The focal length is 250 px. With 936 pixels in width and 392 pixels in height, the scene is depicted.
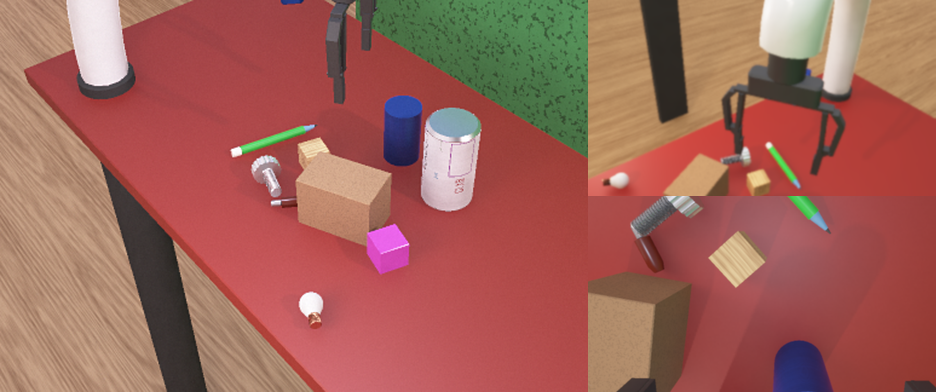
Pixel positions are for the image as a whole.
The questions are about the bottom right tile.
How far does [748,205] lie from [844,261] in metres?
0.10

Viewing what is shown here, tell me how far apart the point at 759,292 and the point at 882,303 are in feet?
0.39

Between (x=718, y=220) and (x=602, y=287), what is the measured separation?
10.6 centimetres

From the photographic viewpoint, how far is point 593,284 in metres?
0.20

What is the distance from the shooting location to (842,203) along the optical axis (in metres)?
0.22

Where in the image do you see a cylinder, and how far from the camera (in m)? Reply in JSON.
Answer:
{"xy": [801, 379], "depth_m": 0.187}

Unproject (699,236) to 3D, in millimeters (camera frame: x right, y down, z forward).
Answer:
(-58, -53, 236)

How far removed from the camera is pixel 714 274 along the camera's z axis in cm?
24.4

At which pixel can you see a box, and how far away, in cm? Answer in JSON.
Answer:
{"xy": [621, 336], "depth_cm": 18.4}

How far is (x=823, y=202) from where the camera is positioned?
0.723 ft

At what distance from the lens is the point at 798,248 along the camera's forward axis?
0.761 feet

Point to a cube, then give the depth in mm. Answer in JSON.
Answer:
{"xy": [738, 258], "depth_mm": 205}

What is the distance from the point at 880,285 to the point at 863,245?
0.141ft

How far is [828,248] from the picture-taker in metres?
0.23

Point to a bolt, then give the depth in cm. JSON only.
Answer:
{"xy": [666, 208], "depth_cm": 20.8}

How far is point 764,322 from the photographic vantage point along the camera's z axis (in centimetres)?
25.2

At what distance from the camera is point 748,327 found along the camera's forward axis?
254 mm

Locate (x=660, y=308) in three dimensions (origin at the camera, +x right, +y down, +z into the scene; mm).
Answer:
(-72, 10, 187)

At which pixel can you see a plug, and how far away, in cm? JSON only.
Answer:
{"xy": [649, 252], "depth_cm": 23.0}
